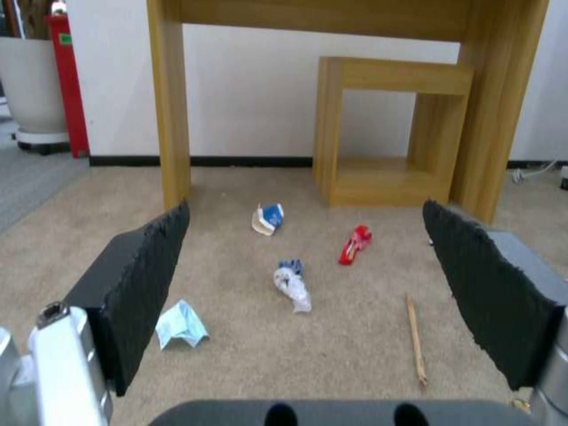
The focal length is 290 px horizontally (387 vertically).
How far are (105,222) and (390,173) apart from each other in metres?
1.255

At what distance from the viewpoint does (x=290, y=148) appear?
1646 mm

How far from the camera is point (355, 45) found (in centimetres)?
155.4

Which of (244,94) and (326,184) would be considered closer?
(326,184)

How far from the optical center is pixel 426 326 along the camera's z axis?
716mm

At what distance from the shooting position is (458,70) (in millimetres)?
1170

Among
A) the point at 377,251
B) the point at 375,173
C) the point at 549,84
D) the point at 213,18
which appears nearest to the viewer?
the point at 377,251

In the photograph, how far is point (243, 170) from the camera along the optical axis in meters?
1.580

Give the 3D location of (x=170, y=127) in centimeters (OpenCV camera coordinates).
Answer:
(-40.8, -22.6, 101.2)

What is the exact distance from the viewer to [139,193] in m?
1.276

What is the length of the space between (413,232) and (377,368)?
60.7 centimetres

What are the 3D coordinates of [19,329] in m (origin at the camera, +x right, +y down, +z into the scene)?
(-0.608, 0.204, 0.648)

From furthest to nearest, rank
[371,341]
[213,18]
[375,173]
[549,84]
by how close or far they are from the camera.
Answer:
[549,84] → [375,173] → [213,18] → [371,341]

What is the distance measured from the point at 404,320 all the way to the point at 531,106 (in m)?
1.771

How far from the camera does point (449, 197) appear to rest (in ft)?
4.600

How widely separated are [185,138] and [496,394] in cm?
122.5

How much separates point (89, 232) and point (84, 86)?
0.761 metres

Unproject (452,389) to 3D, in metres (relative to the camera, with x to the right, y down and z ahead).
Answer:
(0.350, 0.276, 0.582)

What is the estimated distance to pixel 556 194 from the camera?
1.523 metres

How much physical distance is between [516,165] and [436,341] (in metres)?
1.738

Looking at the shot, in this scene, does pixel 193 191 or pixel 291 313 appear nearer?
pixel 291 313

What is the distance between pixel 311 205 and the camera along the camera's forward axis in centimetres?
126.5

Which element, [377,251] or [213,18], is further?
[213,18]
